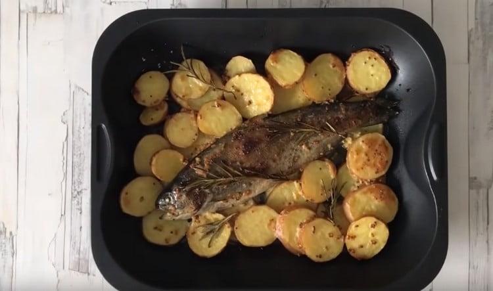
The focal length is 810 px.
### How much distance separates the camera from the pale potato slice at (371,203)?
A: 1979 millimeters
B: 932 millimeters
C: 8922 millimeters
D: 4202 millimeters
B

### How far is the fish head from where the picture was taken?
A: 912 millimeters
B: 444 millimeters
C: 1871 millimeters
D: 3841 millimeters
A

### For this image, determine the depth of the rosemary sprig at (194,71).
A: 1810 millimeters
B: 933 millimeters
B

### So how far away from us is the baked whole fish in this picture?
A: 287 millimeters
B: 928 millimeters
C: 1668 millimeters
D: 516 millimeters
B

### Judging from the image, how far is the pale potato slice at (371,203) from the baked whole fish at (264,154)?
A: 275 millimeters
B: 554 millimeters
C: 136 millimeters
C

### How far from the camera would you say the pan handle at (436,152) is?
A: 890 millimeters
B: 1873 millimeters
A

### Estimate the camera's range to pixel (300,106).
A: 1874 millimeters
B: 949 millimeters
B

